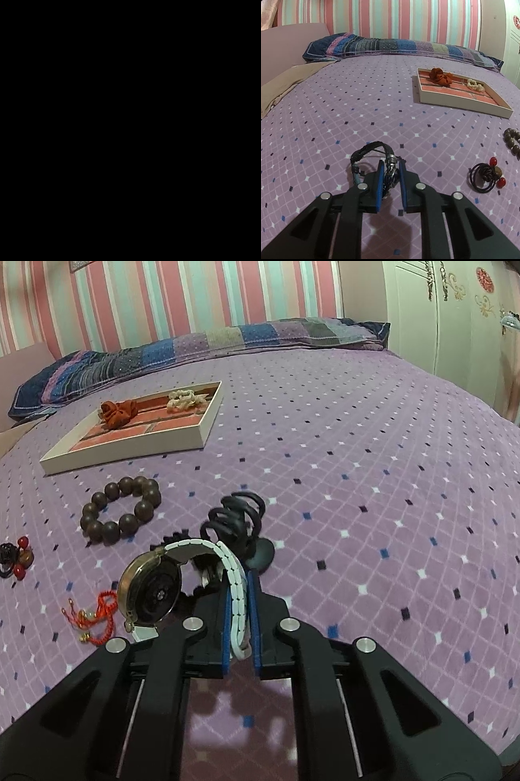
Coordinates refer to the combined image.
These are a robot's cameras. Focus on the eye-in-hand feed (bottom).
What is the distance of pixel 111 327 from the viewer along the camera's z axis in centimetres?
111.8

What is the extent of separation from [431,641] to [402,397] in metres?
0.516

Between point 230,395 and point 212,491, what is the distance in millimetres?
342

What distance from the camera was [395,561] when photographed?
6.62 inches

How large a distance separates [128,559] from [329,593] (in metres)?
0.162

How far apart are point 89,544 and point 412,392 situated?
69.7 cm

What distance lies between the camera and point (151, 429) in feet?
1.280

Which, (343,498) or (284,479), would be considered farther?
(284,479)

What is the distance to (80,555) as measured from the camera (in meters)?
0.193

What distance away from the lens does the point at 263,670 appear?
61 mm

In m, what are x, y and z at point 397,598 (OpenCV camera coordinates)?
(0.096, 0.053, 0.147)

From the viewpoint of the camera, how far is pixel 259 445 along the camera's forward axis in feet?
1.012

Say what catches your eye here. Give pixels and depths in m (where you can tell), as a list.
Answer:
- wristwatch (151, 589): 0.103 m
- red cord bracelet (97, 615)
- brown bead bracelet (121, 509)

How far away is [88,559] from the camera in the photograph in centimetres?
19.0

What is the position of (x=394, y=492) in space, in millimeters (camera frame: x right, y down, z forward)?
(136, -27, 222)

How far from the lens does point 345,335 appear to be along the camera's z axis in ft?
3.184

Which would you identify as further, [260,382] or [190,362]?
[190,362]

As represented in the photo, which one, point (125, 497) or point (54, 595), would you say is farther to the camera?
point (125, 497)
